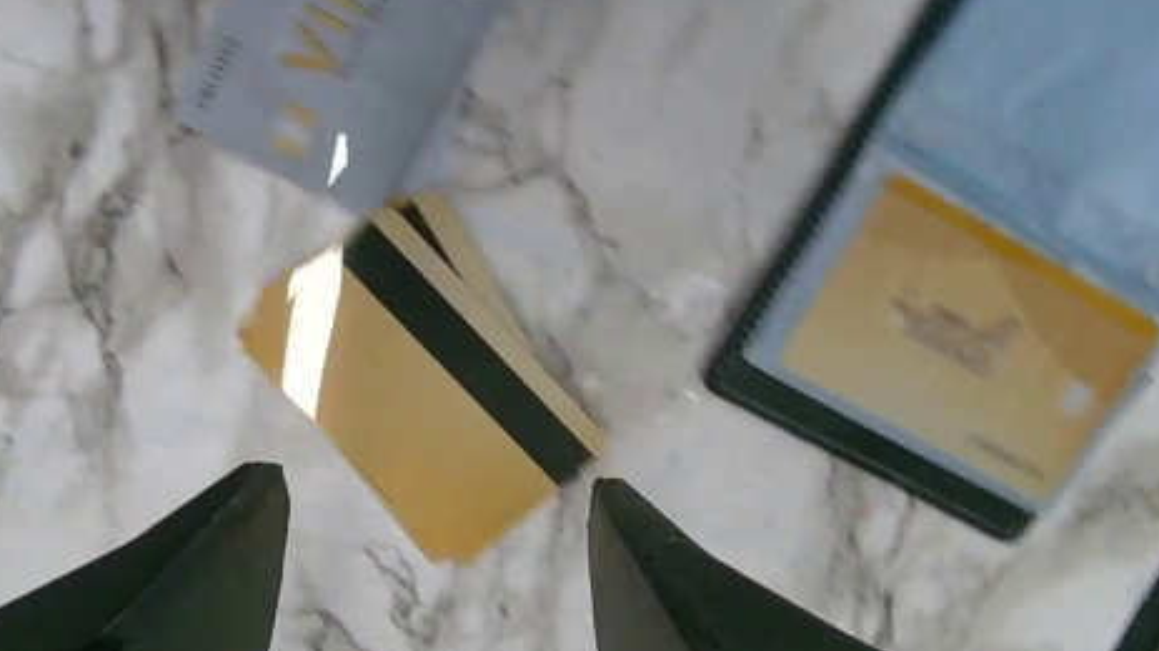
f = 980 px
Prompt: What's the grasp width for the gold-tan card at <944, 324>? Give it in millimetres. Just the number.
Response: 54

